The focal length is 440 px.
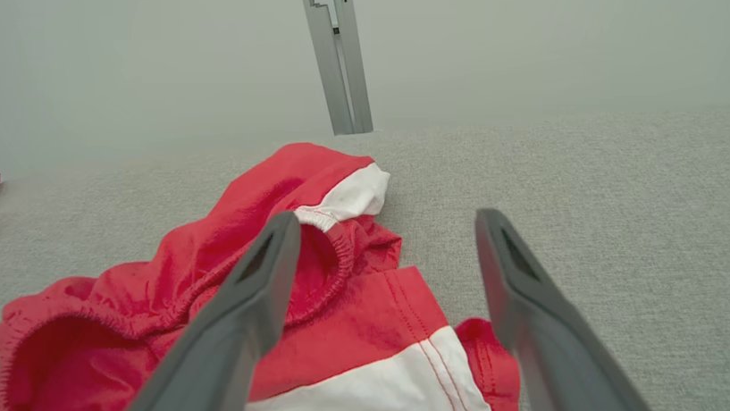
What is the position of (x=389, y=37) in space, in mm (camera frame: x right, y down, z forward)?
(40, -271, 704)

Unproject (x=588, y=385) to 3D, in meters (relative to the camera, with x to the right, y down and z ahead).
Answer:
(0.033, 0.027, 0.066)

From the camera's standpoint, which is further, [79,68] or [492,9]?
[79,68]

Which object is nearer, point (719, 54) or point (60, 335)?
point (60, 335)

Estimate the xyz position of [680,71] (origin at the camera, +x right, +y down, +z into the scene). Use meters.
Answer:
(0.485, -0.207, 0.658)

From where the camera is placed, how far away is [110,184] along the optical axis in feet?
1.532

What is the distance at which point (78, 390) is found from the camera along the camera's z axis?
0.205m

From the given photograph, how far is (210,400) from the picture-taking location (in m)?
0.064

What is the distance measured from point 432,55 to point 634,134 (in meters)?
0.392

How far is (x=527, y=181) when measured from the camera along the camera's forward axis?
33.8 centimetres

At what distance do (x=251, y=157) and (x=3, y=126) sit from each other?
0.795m

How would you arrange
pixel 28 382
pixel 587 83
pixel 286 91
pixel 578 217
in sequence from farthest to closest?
pixel 286 91
pixel 587 83
pixel 578 217
pixel 28 382

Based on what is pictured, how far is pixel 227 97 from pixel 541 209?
65.3cm

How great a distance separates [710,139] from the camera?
13.98 inches

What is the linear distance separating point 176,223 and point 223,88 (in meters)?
0.494

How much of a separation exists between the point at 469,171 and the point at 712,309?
188 mm

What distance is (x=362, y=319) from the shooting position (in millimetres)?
213

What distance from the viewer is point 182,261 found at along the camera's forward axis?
9.57 inches

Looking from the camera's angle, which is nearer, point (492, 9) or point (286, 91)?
point (492, 9)

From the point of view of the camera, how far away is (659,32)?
0.634 m

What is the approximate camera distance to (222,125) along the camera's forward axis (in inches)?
32.79

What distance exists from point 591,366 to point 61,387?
0.227 m

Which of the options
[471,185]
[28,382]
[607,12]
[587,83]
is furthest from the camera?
[587,83]
